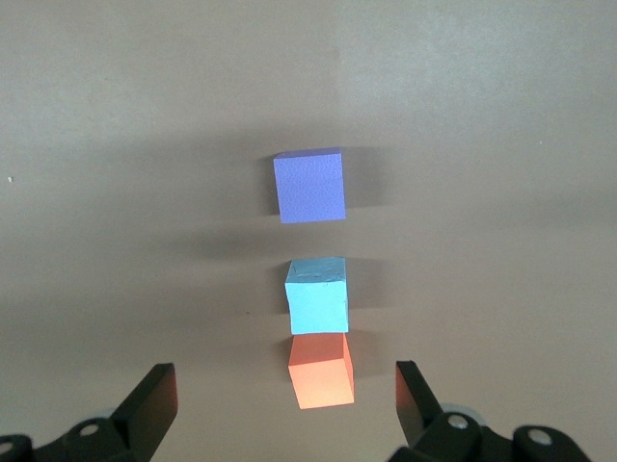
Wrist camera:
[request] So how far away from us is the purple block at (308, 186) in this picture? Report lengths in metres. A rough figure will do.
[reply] Roughly 0.33 metres from the viewpoint.
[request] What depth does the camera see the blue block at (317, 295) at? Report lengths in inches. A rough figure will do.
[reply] 15 inches, roughly.
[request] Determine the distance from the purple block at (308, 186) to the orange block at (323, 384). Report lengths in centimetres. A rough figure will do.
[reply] Straight line: 22 centimetres.
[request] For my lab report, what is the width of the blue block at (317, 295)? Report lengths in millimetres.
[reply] I'd say 61 millimetres.
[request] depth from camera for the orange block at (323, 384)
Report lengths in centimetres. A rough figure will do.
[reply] Maybe 40 centimetres.
